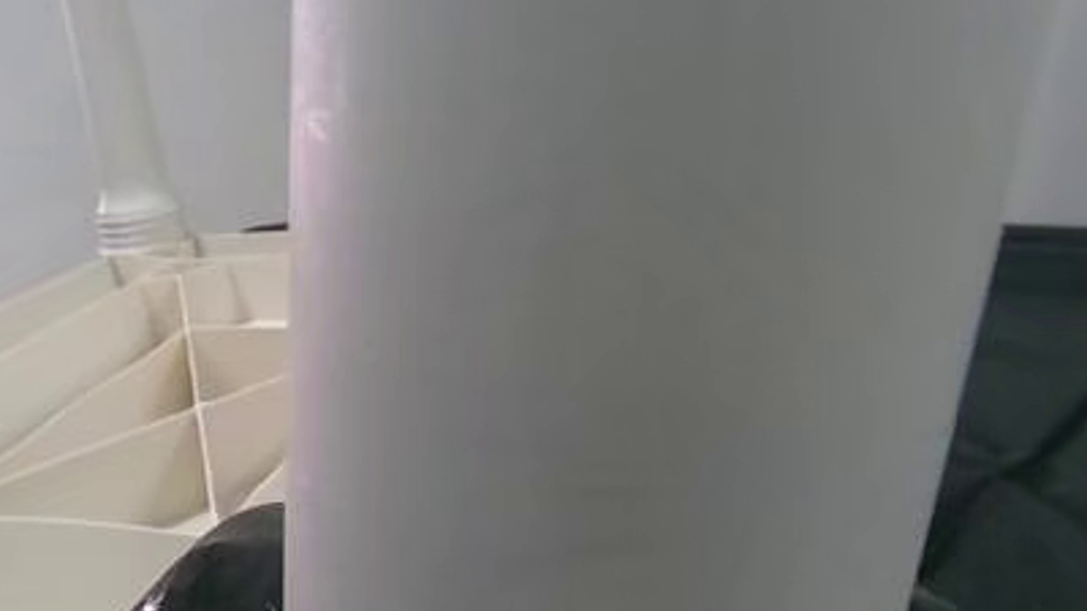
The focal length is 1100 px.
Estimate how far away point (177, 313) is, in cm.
57.5
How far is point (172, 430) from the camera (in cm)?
38.0
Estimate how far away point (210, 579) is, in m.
0.071
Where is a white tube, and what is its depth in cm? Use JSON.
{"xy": [547, 430], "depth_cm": 5.3}
